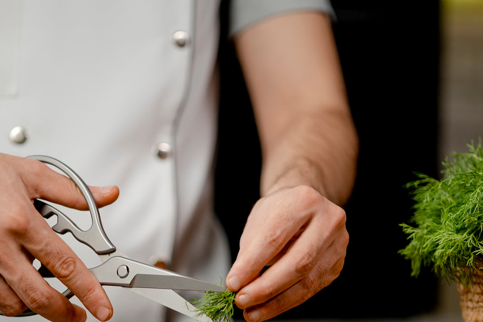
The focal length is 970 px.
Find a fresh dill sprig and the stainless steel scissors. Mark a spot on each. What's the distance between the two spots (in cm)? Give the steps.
Fresh dill sprig: at (217, 307), depth ≈ 86.4 cm
Stainless steel scissors: at (115, 258), depth ≈ 86.1 cm
Offset in the image plane ≈ 10.0 cm
Depth offset = 86.4 − 86.1 = 0.3 cm
Distance = √(offset in the image plane² + depth offset²) = √(10.0² + 0.3²) = 10.0 cm
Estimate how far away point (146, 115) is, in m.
1.095
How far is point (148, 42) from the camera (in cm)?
110.0
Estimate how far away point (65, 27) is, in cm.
107.1
